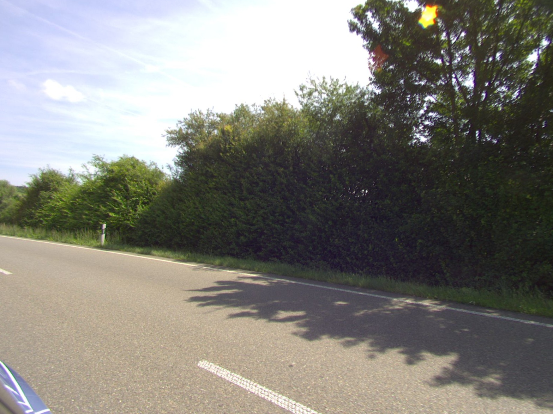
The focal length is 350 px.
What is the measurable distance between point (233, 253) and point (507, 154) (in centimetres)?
849

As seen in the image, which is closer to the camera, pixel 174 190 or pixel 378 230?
pixel 378 230

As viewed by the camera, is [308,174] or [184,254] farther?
[184,254]

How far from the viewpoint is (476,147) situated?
7.60m

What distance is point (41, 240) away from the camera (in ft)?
66.3

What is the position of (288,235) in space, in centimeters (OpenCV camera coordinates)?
(39, 87, 1093)

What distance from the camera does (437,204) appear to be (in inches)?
327

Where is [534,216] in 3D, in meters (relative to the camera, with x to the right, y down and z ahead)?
(5.21, 0.18, 6.87)

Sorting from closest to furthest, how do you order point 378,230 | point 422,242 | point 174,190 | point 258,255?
point 422,242 < point 378,230 < point 258,255 < point 174,190

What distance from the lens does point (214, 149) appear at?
14.3 meters

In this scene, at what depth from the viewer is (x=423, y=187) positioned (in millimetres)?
8578

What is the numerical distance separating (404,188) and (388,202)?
618 mm

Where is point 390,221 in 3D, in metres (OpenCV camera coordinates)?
(3.00, 0.37, 9.15)

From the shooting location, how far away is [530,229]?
22.4 ft

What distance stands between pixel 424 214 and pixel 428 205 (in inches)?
10.0

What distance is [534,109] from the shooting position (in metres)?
7.10

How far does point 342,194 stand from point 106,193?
16.1 metres

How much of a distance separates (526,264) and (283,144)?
7.66 meters

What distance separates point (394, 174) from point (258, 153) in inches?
214

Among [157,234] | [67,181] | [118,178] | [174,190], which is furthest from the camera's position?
[67,181]

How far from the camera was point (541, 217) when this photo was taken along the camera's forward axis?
6796 millimetres

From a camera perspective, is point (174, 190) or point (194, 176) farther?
point (174, 190)

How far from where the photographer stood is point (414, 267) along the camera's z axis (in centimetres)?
844
